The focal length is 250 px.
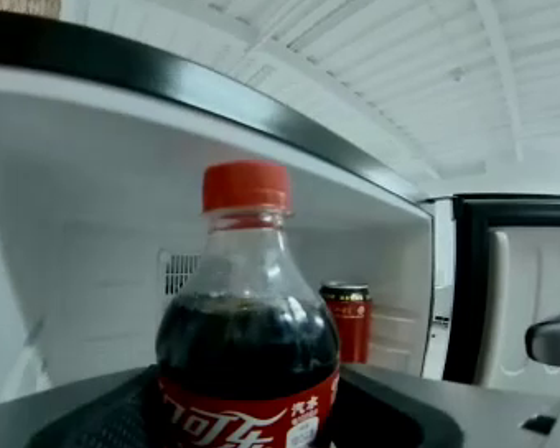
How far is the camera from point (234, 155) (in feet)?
0.330

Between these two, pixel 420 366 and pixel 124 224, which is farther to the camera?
pixel 420 366

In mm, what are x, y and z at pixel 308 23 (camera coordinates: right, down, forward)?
(246, -1399, 1520)

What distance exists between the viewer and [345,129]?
9.469ft

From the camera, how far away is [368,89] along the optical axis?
2219 mm

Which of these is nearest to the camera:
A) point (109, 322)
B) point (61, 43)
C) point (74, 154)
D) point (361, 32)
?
point (61, 43)

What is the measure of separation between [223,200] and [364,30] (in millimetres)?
2131

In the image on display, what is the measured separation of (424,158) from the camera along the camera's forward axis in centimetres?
353.1

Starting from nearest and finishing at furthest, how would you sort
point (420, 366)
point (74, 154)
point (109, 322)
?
point (74, 154) < point (109, 322) < point (420, 366)

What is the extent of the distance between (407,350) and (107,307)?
34.1cm

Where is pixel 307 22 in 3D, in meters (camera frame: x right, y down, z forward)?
(0.233, -1.400, 1.504)

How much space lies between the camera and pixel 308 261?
1.262ft

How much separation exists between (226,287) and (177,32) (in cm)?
214.6

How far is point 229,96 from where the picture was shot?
0.287ft

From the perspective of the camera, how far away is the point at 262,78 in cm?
207.0

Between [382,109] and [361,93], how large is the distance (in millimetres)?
397

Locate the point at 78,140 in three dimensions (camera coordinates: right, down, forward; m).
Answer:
(-0.070, -0.032, 0.069)

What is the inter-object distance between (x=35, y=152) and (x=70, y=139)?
0.057ft

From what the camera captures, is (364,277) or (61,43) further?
(364,277)

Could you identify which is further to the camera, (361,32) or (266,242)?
(361,32)

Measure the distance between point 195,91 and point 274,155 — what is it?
4.1 centimetres

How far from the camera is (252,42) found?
158.6cm

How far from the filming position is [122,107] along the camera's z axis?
64 mm
